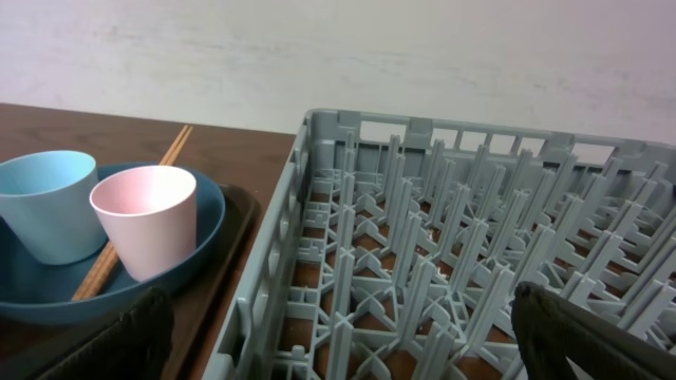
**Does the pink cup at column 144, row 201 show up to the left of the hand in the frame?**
Yes.

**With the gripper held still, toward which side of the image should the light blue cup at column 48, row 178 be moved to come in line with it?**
Right.

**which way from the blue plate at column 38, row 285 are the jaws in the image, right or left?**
Right.

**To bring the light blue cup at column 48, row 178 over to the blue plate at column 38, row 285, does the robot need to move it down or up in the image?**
Down.

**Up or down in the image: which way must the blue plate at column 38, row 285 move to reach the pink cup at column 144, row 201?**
Up.

